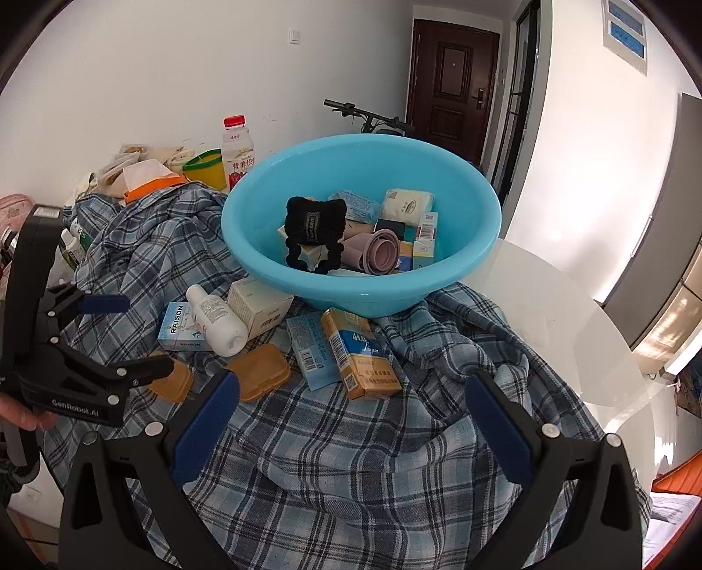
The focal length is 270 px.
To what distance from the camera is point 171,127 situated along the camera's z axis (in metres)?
0.611

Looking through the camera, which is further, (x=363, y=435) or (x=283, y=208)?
(x=283, y=208)

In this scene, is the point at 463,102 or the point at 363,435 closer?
the point at 363,435

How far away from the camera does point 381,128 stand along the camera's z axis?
1.611 meters

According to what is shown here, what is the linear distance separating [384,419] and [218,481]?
0.521 ft

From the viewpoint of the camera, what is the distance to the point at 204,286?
1.022ft

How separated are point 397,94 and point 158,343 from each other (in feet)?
11.931

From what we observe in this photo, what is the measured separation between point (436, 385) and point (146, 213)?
498mm

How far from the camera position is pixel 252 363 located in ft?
0.783

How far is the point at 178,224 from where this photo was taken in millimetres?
317

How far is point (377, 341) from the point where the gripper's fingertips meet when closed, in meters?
0.141

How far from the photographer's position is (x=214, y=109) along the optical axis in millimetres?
740

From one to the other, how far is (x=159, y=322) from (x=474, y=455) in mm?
353

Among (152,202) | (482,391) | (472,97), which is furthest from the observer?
(472,97)

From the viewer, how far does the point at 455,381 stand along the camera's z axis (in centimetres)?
23.5

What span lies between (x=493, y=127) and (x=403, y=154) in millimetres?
3452

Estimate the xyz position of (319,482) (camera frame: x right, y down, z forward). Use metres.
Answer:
(-0.025, 0.152, 0.178)

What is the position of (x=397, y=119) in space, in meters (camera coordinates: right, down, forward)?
(0.249, -0.919, 1.183)

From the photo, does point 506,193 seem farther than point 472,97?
No

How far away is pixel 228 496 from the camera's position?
0.524ft

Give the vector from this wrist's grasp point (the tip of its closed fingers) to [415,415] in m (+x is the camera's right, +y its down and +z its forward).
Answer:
(0.054, 0.066, 0.077)

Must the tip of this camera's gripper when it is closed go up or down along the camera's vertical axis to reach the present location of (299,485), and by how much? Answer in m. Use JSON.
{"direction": "down", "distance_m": 0.105}

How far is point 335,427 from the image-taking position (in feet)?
0.706

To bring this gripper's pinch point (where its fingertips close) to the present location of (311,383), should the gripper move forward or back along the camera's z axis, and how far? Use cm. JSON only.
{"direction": "forward", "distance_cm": 10.6}

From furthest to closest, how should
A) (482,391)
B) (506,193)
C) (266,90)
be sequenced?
(506,193) → (266,90) → (482,391)

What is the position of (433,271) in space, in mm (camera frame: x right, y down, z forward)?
(62, -17, 193)

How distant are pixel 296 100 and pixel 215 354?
1.427 metres
